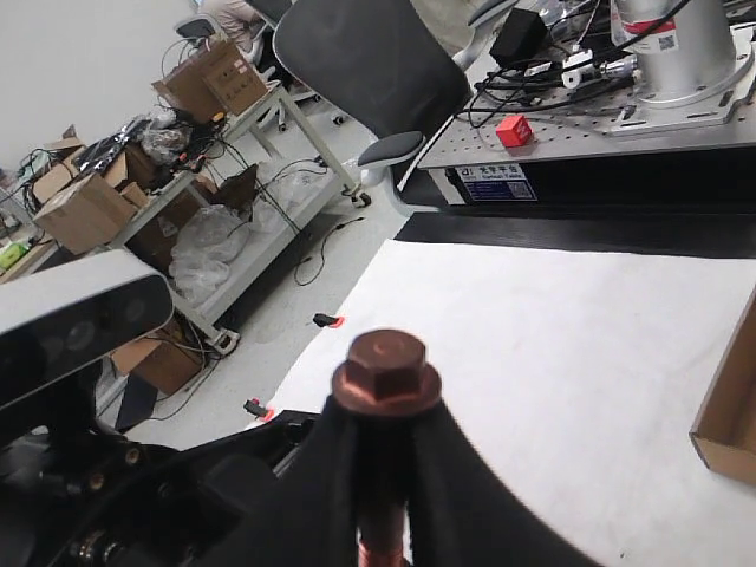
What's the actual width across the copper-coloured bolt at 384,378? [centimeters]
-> 1.9 cm
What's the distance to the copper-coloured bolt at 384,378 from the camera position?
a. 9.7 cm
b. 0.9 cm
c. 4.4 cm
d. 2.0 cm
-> a
